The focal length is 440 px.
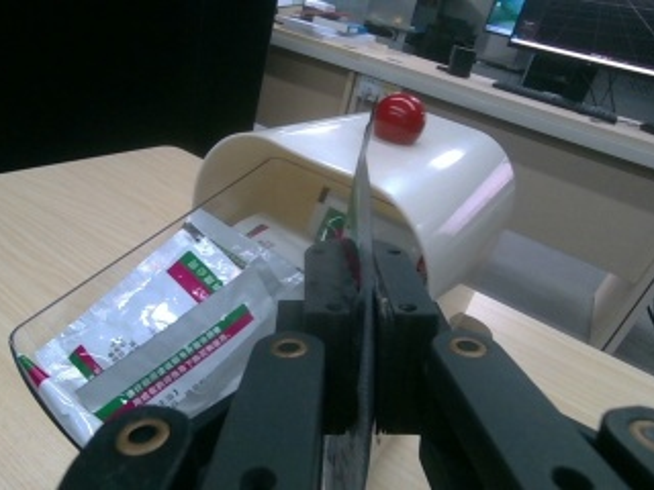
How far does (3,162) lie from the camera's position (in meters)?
0.895

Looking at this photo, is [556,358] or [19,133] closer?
[556,358]

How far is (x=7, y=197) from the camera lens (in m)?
0.475

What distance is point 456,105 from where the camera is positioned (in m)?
1.436

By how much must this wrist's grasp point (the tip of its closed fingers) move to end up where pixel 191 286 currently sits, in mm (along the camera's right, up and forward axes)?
(-60, -9, 67)

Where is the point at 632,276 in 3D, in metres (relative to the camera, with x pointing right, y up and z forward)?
(0.935, -0.097, 1.389)

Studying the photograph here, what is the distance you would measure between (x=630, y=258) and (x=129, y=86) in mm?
1496

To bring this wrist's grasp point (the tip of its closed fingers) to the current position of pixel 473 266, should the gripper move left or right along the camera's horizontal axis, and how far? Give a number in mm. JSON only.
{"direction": "right", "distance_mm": 69}

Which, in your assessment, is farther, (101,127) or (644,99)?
(644,99)

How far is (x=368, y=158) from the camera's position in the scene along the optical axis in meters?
0.192

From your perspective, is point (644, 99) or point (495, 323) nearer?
point (495, 323)

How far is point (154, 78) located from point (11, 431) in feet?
3.397

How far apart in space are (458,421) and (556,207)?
4.996ft

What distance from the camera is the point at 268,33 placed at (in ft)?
4.501

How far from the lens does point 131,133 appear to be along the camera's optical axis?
3.688 ft

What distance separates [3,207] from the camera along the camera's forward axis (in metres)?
0.458

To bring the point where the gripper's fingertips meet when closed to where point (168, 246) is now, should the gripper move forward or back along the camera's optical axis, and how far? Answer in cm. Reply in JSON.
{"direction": "forward", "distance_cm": 7.6}

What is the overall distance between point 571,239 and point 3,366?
4.948 feet

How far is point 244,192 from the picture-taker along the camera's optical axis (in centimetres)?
23.7

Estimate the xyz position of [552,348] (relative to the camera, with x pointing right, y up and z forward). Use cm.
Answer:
(23.6, -10.8, 47.2)

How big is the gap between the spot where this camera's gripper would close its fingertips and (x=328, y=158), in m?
0.083

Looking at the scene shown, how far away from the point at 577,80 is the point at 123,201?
1.783 metres

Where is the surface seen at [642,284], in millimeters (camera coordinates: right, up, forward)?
(953, -121, 1370)

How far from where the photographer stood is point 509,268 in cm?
192.1

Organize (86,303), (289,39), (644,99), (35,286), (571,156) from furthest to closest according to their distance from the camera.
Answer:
(644,99), (289,39), (571,156), (35,286), (86,303)

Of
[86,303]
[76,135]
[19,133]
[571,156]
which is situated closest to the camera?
[86,303]

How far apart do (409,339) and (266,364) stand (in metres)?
0.026
